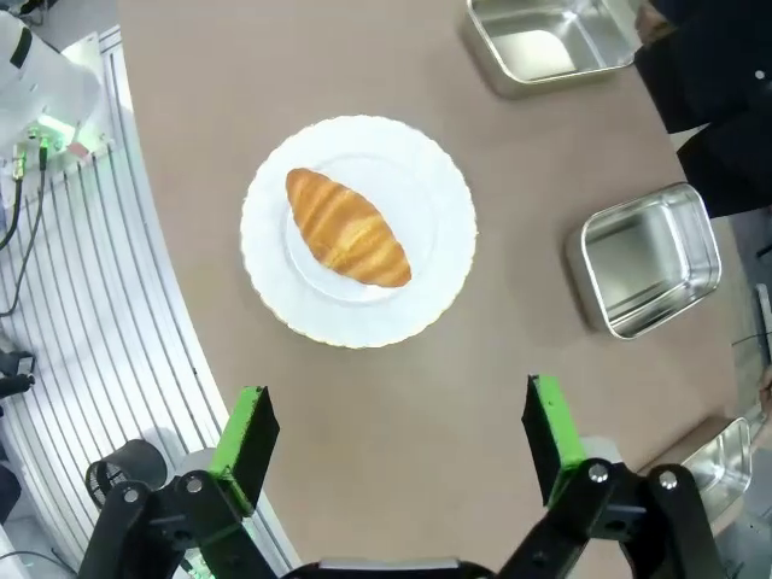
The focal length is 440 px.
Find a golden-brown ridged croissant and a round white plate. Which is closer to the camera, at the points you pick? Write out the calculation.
Golden-brown ridged croissant: at (350, 238), depth ≈ 36.5 cm
Round white plate: at (376, 156), depth ≈ 40.8 cm
Comparison: 36.5 < 40.8
Answer: golden-brown ridged croissant
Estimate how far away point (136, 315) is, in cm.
53.2
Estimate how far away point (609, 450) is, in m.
0.096
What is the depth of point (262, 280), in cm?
39.3
